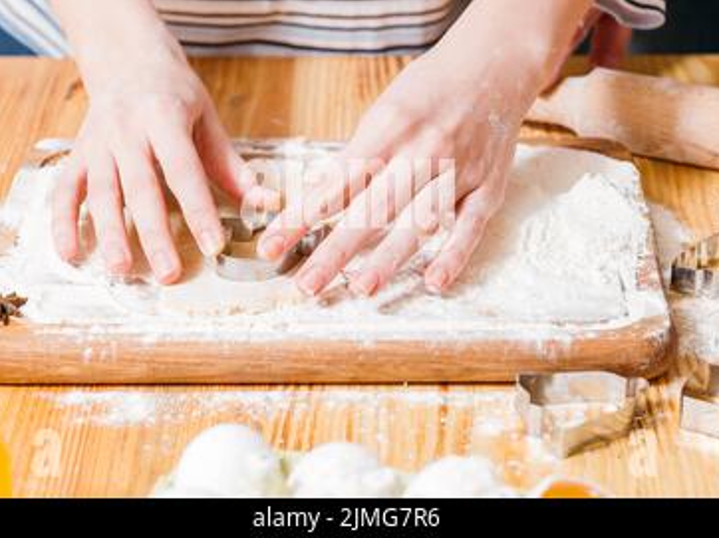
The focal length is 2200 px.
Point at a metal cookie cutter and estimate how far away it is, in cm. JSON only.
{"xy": [580, 394], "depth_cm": 112.0}
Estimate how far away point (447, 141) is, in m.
1.218
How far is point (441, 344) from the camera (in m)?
1.124
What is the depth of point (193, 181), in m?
1.202
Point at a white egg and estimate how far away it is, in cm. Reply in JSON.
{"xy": [457, 481], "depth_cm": 99.0}
